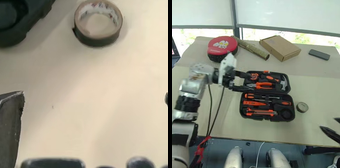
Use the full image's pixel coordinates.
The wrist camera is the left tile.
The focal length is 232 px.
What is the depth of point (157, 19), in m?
0.256
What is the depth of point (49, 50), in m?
0.237
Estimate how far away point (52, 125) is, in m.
0.211
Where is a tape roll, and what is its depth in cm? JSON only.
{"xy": [97, 22], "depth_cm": 24.4}
